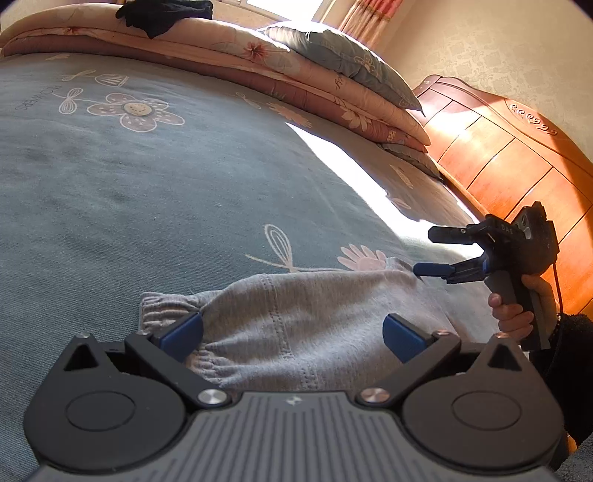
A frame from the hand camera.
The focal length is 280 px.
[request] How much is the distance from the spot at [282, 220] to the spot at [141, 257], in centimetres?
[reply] About 17.5 cm.
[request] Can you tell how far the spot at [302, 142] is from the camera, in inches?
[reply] About 23.5 in.
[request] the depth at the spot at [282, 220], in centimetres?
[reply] About 32.8 cm.
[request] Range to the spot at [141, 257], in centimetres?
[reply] About 19.8 cm.
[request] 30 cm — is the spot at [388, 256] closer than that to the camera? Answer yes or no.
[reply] No.
